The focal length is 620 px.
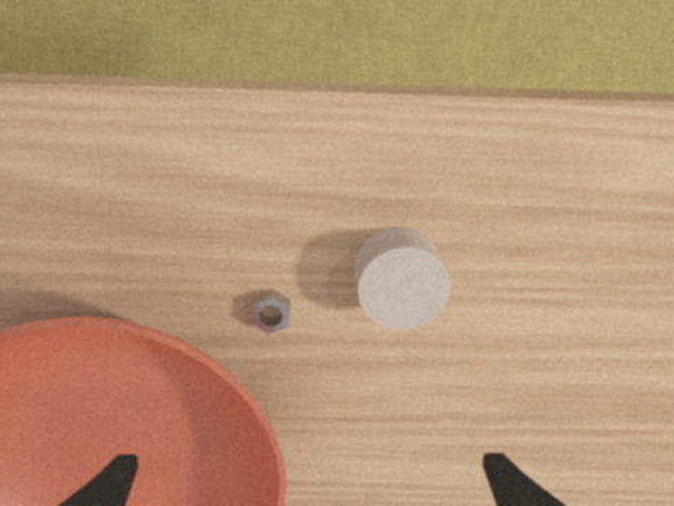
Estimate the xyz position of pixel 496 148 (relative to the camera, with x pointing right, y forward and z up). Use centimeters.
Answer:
(6.4, 25.6, 4.2)

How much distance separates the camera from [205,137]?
0.249 metres

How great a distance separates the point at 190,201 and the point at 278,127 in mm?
49

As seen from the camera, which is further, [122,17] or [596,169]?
[122,17]

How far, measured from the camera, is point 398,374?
297 millimetres

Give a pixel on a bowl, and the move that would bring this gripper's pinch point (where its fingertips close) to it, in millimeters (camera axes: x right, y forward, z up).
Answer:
(90, 412), offset (-112, 139, -25)

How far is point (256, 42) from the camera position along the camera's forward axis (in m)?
0.902

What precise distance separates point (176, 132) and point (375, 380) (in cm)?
14.5

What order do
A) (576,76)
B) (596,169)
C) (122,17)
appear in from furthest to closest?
(576,76)
(122,17)
(596,169)

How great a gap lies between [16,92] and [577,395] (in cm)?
28.2

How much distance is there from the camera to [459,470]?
0.321 meters

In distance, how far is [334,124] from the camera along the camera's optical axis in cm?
24.9

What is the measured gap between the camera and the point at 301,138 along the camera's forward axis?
0.822ft

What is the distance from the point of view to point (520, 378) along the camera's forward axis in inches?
11.82

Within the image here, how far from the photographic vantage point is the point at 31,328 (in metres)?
0.234

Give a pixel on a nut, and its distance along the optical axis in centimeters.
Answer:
[267,321], 27.8 centimeters

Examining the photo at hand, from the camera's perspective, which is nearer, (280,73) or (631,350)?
(631,350)

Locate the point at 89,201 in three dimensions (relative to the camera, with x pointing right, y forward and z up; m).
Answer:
(-0.104, 0.257, 0.022)

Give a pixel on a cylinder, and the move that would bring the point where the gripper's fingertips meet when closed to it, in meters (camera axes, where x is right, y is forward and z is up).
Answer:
(400, 279), offset (0.032, 0.096, 0.041)

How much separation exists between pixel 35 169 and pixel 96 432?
131mm
